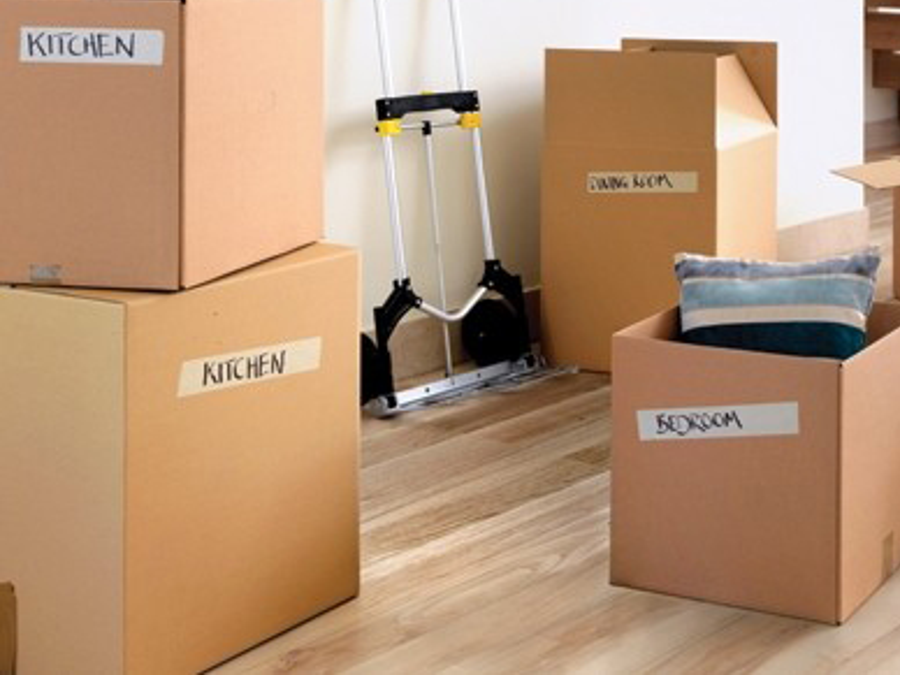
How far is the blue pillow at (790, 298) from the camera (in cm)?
235.7
